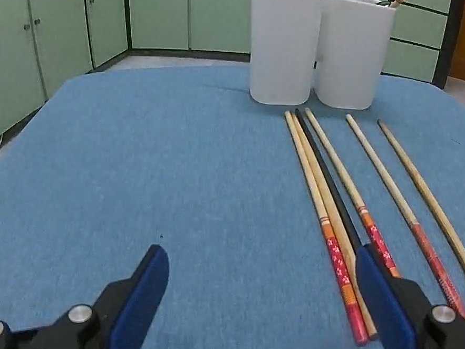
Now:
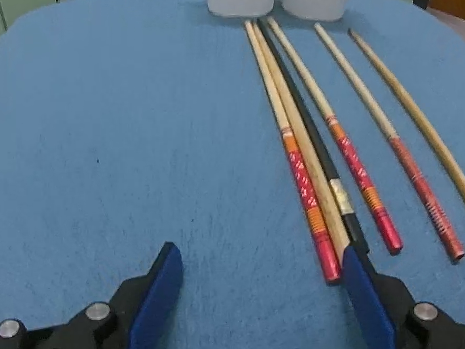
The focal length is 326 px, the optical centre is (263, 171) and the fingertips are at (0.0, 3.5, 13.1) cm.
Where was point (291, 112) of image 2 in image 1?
[328, 202]
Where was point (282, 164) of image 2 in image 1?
[320, 247]
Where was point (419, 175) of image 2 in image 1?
[434, 255]
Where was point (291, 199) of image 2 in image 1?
[328, 275]
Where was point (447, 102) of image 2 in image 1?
[461, 186]
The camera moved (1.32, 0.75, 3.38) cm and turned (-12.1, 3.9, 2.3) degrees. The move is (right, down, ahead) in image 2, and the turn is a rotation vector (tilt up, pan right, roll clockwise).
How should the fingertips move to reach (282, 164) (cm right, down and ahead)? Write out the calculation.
Match in image 1: (320, 247)
Lens distortion: too large to triangulate
Depth ≈ 16.7 cm
Right of the camera = (x - centre x) · depth / focal length = (282 - 263) · 16.7 / 326 = 1.0 cm
Down from the camera = (y - centre y) · depth / focal length = (164 - 171) · 16.7 / 326 = -0.4 cm
From the fingertips = (right, down, depth) - fingertips = (1.0, -0.4, 16.7) - (0.0, 3.5, 13.1) = (1.0, -3.9, 3.6) cm
Between the fingers? no
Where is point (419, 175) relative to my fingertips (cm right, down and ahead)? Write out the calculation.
Match in image 1: (434, 255)
Lens distortion: too large to triangulate
Depth ≈ 16.1 cm
Right of the camera ≈ 8.5 cm
Down from the camera ≈ 0.2 cm
From the fingertips = (right, down, depth) - fingertips = (8.5, 0.2, 16.1) - (0.0, 3.5, 13.1) = (8.5, -3.3, 3.0) cm
Between the fingers? no
